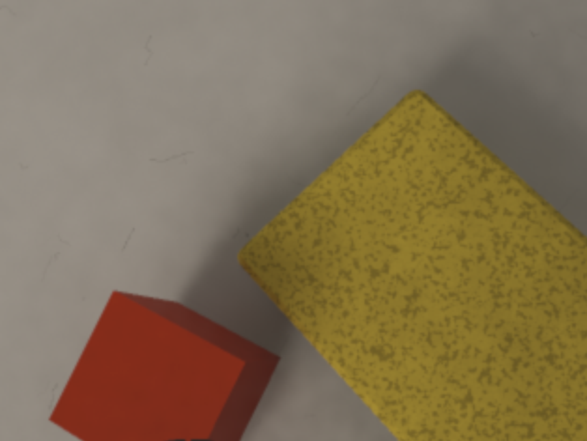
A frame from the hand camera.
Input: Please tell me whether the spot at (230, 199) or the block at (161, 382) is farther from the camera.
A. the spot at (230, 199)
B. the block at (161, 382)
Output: A. the spot at (230, 199)
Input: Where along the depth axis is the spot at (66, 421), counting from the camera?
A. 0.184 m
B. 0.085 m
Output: A. 0.184 m
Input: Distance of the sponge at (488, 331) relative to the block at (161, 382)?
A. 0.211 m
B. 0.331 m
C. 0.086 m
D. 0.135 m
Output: C. 0.086 m
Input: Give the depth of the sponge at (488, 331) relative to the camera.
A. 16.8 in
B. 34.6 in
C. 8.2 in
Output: C. 8.2 in
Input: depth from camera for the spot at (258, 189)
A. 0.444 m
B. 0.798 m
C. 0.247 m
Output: C. 0.247 m
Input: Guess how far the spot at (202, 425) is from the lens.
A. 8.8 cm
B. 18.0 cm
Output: B. 18.0 cm
